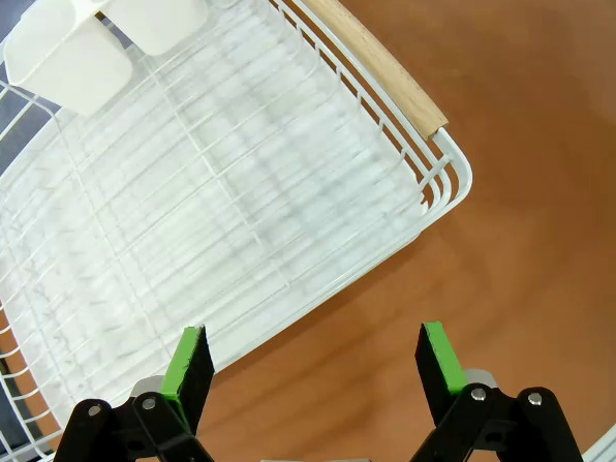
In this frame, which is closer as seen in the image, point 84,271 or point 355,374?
point 355,374

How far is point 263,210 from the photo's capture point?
30.3 centimetres

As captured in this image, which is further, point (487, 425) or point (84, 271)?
point (84, 271)

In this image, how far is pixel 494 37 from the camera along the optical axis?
29.3 cm

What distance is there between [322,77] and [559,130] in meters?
0.221

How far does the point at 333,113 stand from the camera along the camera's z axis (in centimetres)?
30.5

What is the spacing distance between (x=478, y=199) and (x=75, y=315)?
1.266ft

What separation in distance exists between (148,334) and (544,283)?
1.126 ft

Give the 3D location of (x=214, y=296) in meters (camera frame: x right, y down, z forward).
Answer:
(-0.077, 0.054, 0.301)

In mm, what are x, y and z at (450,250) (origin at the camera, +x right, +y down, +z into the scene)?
(111, 15, 279)

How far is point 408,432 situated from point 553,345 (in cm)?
14.2

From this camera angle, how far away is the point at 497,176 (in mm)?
280

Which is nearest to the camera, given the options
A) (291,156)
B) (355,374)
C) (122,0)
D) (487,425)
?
(487,425)

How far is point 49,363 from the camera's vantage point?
318mm

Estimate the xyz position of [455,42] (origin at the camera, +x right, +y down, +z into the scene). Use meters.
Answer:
(0.136, -0.173, 0.297)

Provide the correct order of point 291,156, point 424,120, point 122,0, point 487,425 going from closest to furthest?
1. point 487,425
2. point 424,120
3. point 122,0
4. point 291,156

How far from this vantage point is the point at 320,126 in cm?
30.5

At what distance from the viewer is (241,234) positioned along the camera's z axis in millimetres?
304

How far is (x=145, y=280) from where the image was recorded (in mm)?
311

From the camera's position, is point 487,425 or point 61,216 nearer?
point 487,425

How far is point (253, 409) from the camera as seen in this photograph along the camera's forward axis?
285 millimetres

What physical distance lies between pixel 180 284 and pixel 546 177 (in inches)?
12.91

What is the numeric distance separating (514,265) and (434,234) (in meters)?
0.073
